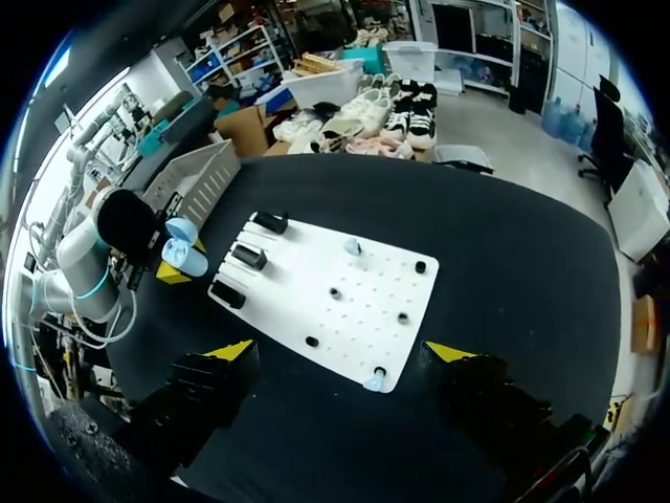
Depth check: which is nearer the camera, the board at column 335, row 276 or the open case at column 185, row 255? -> The open case, I think.
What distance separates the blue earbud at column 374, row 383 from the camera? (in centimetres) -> The depth is 17 centimetres.
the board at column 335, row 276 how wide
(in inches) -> Around 6 inches across.
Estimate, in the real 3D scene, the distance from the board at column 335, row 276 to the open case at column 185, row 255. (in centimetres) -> 17 centimetres or so.
